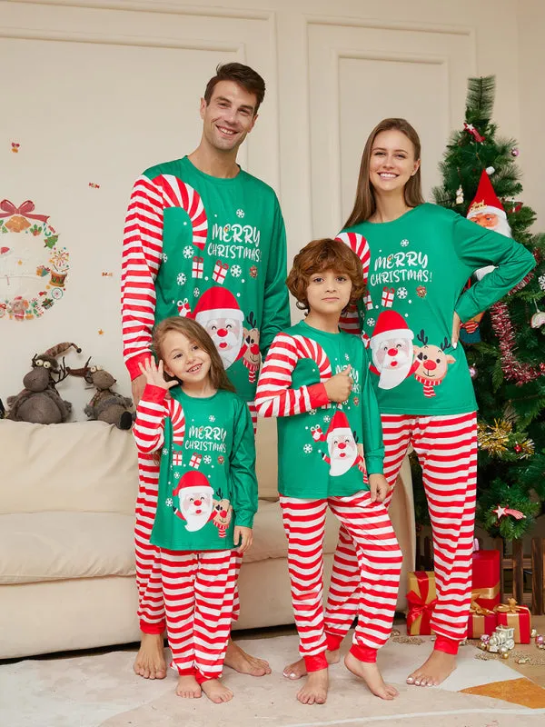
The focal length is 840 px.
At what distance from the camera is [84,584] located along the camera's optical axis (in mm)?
2467

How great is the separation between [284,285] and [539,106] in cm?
202

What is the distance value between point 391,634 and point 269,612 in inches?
15.4

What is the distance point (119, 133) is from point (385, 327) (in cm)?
170

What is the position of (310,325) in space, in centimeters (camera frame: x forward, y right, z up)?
(215, 10, 10)

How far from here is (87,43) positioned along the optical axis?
3365 mm

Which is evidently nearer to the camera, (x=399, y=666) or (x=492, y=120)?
(x=399, y=666)

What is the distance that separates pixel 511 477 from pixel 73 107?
2.20 meters

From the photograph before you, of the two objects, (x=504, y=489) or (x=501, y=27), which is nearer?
(x=504, y=489)

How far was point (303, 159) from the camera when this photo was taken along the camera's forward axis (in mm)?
3574

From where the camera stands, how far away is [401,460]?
229 cm

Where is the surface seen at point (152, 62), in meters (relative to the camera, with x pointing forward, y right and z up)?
(3.43, -0.49, 1.22)

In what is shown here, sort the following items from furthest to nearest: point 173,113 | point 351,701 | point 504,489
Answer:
1. point 173,113
2. point 504,489
3. point 351,701

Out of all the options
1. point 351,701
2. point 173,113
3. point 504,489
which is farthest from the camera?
point 173,113

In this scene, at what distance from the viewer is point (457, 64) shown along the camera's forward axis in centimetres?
380

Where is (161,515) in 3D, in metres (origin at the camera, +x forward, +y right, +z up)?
(2.08, -0.27, -0.37)

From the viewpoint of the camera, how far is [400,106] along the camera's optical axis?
371 cm

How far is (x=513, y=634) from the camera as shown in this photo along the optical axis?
257cm

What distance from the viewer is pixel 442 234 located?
2.23 metres

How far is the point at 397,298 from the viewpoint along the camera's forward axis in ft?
7.30

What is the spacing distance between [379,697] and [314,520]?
1.57 ft

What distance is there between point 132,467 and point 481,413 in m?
1.27

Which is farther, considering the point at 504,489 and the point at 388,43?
the point at 388,43
